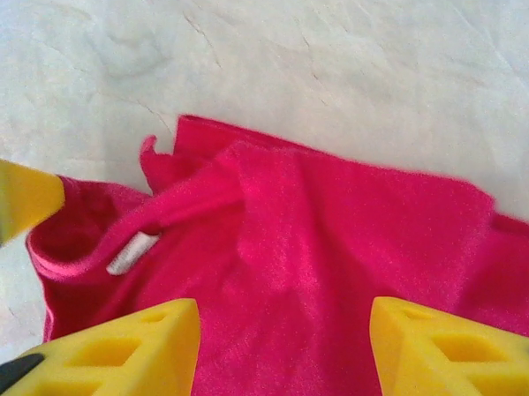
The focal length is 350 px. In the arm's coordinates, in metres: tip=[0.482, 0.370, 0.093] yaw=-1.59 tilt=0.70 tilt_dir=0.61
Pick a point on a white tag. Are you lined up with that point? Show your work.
White tag: at (133, 253)
Going straight down, the gripper lands at: (338, 284)
Offset right in the picture ≈ -0.104 m
Offset up in the picture ≈ 0.009 m
Picture right, in the arm's axes = (cos(yaw), sin(yaw)) = (cos(-1.59), sin(-1.59)) = (-0.019, -1.000)
Picture up, in the arm's axes = (-sin(yaw), cos(yaw)) = (1.000, -0.019)
Move = offset right × picture right + offset up × picture up = -0.104 × (-0.019, -1.000) + 0.009 × (1.000, -0.019) = (0.011, 0.104) m
New position = tip + move = (0.482, 0.370) + (0.011, 0.104) = (0.493, 0.474) m
Distance to move = √(0.011² + 0.104²) = 0.105 m
Lined up (within 0.02 m)? 0.105 ≥ 0.02, so no
